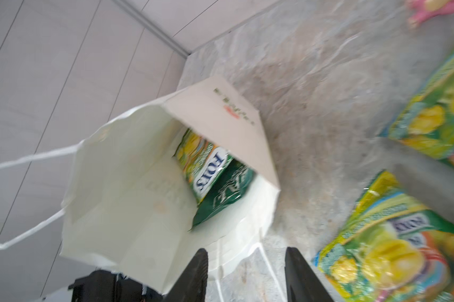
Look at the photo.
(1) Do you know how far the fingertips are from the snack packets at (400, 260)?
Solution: The snack packets at (400, 260) is 16.7 cm away.
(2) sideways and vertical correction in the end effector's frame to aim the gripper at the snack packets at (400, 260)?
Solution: You'd move 14.6 cm to the right and 6.9 cm down.
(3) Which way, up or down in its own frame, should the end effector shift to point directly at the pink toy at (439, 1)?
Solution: For pointing at the pink toy at (439, 1), the required vertical shift in the gripper's frame is up.
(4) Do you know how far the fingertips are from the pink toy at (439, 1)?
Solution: The pink toy at (439, 1) is 33.4 cm away.
